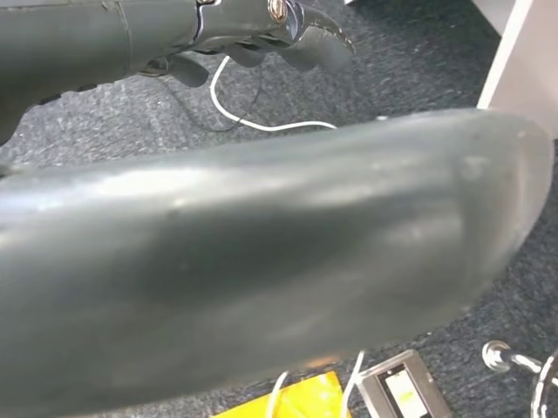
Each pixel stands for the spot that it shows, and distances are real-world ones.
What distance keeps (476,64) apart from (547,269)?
426 millimetres

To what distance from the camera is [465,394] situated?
56.1 cm

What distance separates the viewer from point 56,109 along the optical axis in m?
0.834

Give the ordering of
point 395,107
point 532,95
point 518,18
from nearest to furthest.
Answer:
point 518,18, point 532,95, point 395,107

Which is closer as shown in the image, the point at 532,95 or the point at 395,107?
the point at 532,95

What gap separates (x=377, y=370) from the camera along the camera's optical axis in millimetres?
577

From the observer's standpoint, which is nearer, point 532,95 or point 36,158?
point 532,95

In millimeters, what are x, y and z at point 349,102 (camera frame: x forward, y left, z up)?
(779, -143, 220)

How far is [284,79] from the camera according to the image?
807mm

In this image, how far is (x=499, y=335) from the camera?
586mm

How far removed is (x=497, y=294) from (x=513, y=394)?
0.470 ft

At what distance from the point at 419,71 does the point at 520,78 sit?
1.230 ft

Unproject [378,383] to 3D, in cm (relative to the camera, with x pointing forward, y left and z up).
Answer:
(56.9, -14.8, -26.1)

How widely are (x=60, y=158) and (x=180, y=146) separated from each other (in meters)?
0.270

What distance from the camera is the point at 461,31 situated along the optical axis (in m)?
0.812

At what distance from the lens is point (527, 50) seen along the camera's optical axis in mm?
383

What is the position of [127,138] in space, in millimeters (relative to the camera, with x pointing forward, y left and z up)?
(790, 325, 151)

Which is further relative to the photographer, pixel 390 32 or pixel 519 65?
pixel 390 32

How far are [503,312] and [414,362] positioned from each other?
0.162m

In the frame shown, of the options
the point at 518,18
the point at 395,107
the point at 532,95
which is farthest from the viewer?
the point at 395,107

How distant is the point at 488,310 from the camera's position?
600 mm

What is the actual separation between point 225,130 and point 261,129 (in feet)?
0.247

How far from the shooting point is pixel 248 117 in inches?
30.60
